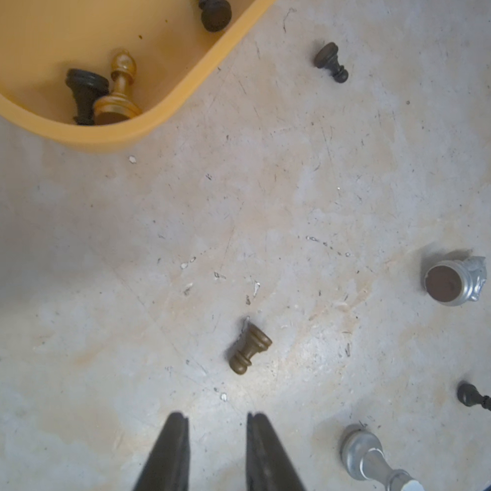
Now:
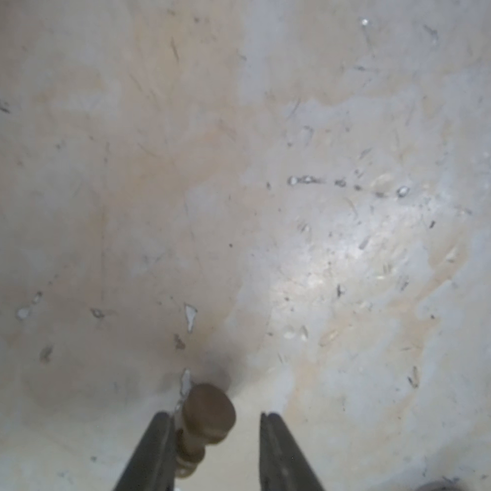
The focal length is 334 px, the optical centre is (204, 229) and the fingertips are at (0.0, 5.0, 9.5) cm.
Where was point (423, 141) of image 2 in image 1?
[356, 236]
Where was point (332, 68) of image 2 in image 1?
[326, 200]
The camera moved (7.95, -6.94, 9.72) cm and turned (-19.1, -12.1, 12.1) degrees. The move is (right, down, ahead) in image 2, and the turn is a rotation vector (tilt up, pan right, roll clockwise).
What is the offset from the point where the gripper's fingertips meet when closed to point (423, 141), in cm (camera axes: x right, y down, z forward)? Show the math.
Same point in image 1: (356, 236)
Lens distortion: small, but non-square pixels can throw off triangulation
Depth ≈ 8.9 cm
Right of the camera ≈ 5.9 cm
Down from the camera ≈ -2.2 cm
From the fingertips = (right, down, depth) − fingertips = (5.9, -2.2, 8.9) − (0.0, 5.0, 9.5) = (5.9, -7.2, -0.6) cm
Between the fingers? no
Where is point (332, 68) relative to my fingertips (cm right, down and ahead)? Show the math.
Same point in image 1: (326, 200)
Lens distortion: small
With the camera's turn undone = (326, 200) rotated by (19.1, 12.1, -12.1) degrees = (409, 28)
Parallax in x = 409 − 332 = 77 px
Pixels from centre = 409 − 204 = 205 px
Depth = (focal length × move right − pixels from centre × move ahead) ÷ parallax = (334 × 7.95 − 205 × 9.72) ÷ 77 = (2655.3 − 1992.6) ÷ 77 = 662.7 ÷ 77 = 8.6 cm
Right of the camera ≈ 3.3 cm
Down from the camera ≈ -3.9 cm
From the fingertips = (right, down, depth) − fingertips = (3.3, -3.9, 8.6) − (0.0, 5.0, 9.5) = (3.3, -8.9, -0.9) cm
Between the fingers? no
